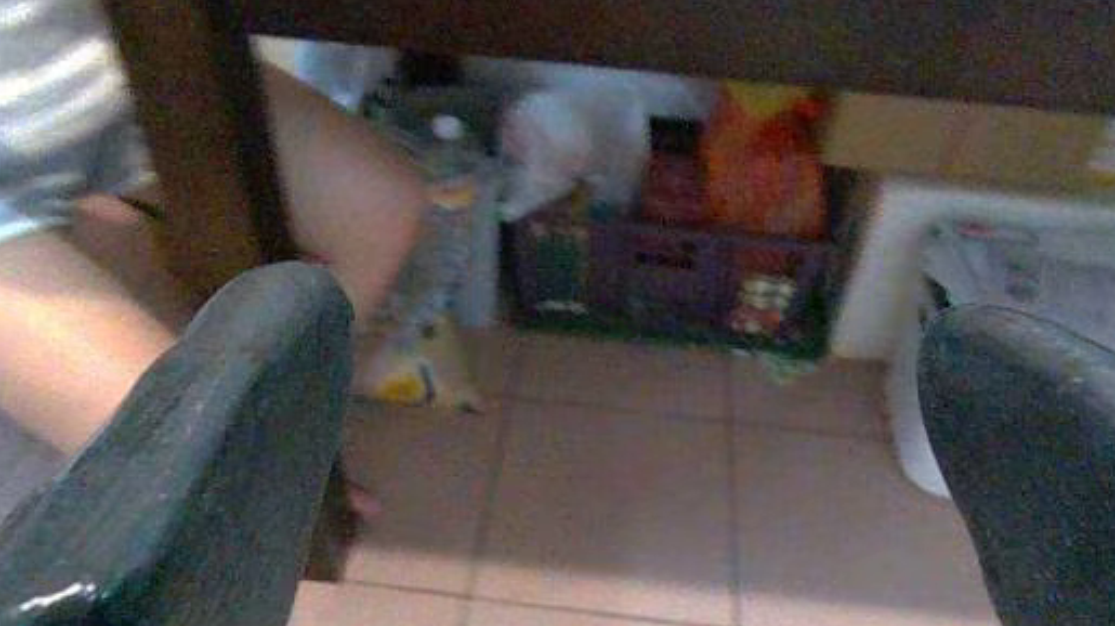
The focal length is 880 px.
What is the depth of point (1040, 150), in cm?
99.6
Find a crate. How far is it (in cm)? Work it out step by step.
Pixel: (622, 278)
Opposite edges: (514, 265), (822, 299)
Size in pixels = √((822 − 514)² + (299 − 265)²) = 310 px
Actual size ≈ 41.7 cm
Depth = focal length × actual size ÷ size in pixels = 880 × 41.7 ÷ 310 = 118.4 cm
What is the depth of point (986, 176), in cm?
102.3
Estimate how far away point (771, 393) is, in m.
1.146
